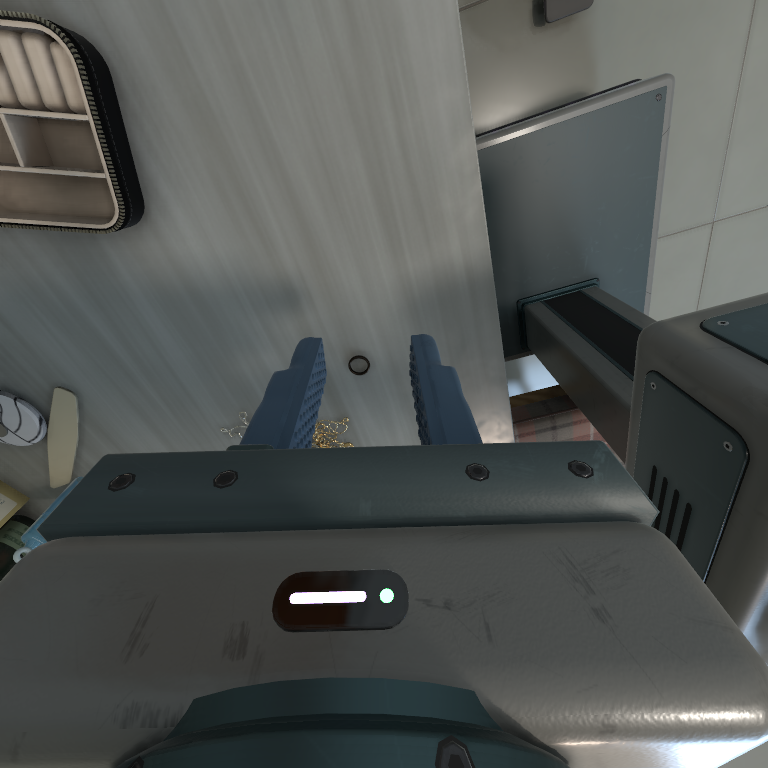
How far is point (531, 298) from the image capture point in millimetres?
806

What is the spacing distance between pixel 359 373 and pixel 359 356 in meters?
0.017

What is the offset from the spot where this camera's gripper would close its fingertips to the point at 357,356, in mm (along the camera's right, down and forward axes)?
(-15, -10, 142)

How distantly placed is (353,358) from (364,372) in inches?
0.66

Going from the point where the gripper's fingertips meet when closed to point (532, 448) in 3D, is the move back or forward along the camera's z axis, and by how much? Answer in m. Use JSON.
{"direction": "back", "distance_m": 0.087}

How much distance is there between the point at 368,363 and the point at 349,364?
17mm

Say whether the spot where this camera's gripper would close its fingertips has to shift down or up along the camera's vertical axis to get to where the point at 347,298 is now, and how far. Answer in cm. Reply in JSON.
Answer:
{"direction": "up", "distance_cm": 5.4}

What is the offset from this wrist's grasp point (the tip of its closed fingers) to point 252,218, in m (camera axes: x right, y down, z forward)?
(-0.084, -0.102, 0.085)

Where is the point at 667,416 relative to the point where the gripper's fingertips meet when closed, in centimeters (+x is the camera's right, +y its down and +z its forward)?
(13.9, 2.8, 0.2)

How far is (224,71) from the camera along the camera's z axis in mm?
206

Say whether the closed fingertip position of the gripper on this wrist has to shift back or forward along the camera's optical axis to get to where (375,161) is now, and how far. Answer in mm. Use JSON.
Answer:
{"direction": "forward", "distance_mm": 69}

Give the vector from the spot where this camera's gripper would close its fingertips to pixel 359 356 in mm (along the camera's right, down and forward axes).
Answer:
(-13, -10, 142)

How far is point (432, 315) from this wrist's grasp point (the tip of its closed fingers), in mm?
142

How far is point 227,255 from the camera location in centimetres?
26.1

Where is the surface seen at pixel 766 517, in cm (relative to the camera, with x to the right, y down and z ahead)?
(13.8, 4.8, 12.8)

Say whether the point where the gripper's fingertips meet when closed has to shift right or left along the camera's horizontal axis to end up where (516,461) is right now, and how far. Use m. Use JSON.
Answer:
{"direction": "right", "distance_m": 0.035}

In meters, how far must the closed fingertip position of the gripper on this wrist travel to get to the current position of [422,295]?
0.136

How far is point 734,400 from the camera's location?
5.05 inches

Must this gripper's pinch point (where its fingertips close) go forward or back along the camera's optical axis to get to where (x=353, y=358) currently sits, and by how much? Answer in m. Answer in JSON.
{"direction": "forward", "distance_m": 0.142}

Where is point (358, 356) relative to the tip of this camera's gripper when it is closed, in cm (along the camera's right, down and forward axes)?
(-1.4, -1.0, 14.2)
